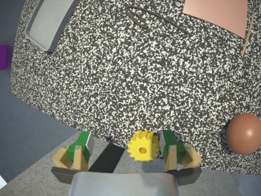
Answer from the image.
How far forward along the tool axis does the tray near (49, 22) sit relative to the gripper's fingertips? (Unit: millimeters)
134 mm or so.
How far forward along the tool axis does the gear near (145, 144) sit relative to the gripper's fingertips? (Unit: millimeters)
18 mm or so.
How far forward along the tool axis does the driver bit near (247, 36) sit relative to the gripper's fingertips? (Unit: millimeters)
54 mm or so.
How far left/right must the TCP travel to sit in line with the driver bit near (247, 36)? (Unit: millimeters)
That's 171 mm to the right.
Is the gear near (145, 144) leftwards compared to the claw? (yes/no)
No.
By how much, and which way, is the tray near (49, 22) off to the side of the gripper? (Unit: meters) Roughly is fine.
Just about 0.15 m to the left.
